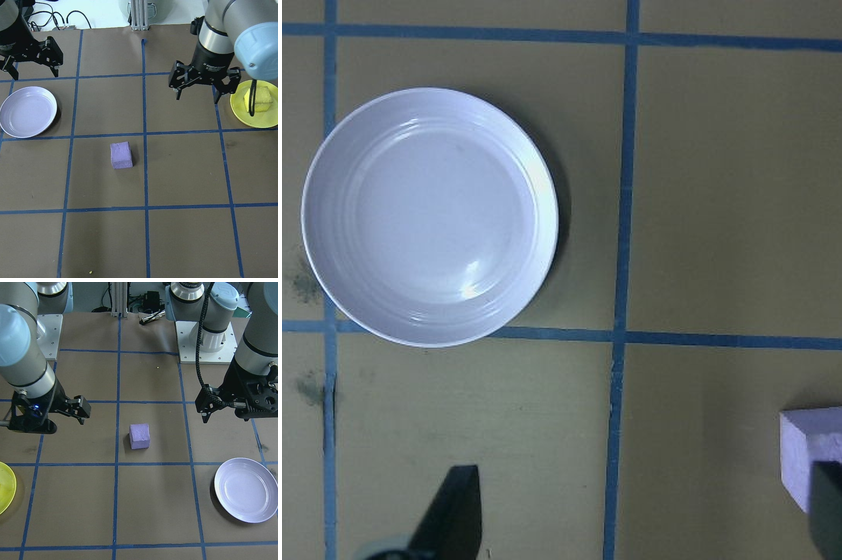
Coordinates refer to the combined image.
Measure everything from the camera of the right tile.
0.09 metres wide hole, the lavender plate at (432, 216) pass or not Answer: nope
Tell me how far into the scene the lavender plate at (432, 216) sits, measured from the camera. Measure in meters. No need to be exact. Leave out the unit. Answer: 0.44
